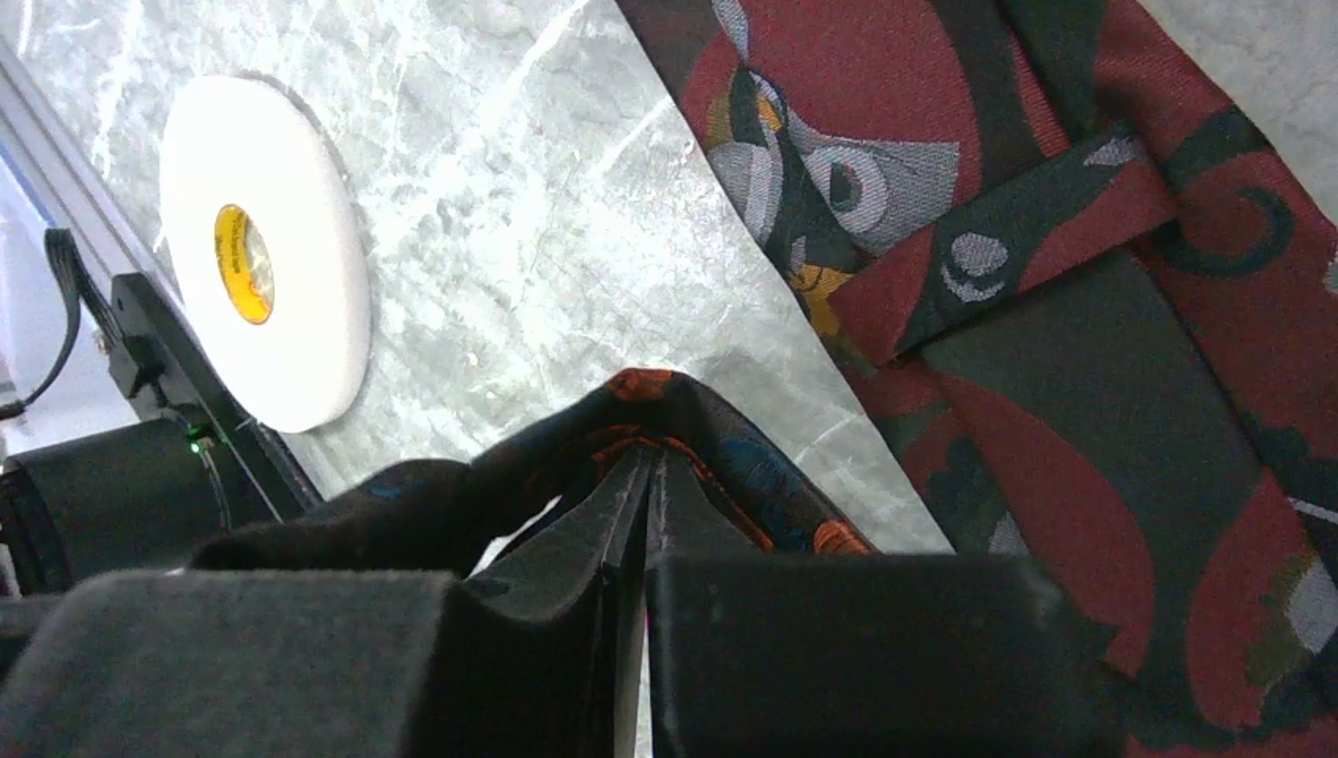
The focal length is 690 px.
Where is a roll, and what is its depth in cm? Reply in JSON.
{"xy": [257, 209], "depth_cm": 22.1}
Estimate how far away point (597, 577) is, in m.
0.078
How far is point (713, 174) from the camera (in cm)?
12.8
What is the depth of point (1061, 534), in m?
0.102
